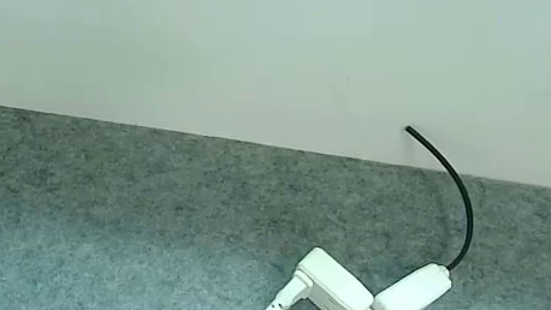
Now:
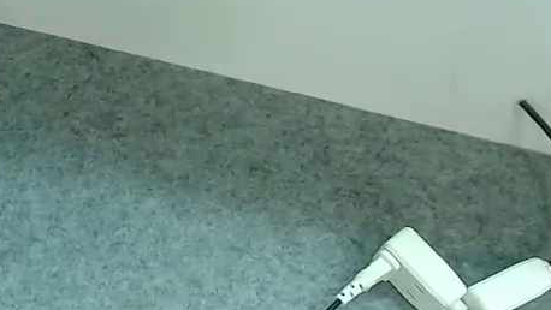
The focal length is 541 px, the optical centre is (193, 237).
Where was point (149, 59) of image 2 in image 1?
[78, 118]
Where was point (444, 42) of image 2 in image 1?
[330, 82]
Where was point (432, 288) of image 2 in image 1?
[342, 301]
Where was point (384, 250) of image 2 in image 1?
[298, 270]
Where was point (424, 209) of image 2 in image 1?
[335, 230]
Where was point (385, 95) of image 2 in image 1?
[291, 132]
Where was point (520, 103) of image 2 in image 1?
[406, 129]
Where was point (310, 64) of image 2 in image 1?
[221, 110]
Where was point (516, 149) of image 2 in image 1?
[414, 169]
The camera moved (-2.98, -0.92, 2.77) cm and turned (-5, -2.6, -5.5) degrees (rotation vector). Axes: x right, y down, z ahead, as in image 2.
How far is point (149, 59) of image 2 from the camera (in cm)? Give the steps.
In image 1: (78, 118)
Lens distortion: small
With the camera's turn undone = (78, 118) rotated by (5, 2.6, 5.5) degrees = (115, 59)
Shift in x = 115 - 149 = -34 px
Pixels from centre = 115 - 193 = -78 px
Depth = (focal length * move right - pixels from centre * move ahead) / shift = (541 * (-2.98) - (-78) * 2.77) / (-34) = (-1612.18 - (-216.06)) / (-34) = -1396.12 / (-34) = 41.1 cm
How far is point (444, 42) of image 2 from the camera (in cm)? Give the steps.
In image 1: (330, 82)
Lens distortion: small
With the camera's turn undone = (330, 82) rotated by (5, 2.6, 5.5) degrees = (378, 43)
Shift in x = 378 - 444 = -66 px
Pixels from centre = 378 - 193 = 185 px
Depth = (focal length * move right - pixels from centre * move ahead) / shift = (541 * (-2.98) - 185 * 2.77) / (-66) = (-1612.18 - 512.45) / (-66) = -2124.63 / (-66) = 32.2 cm
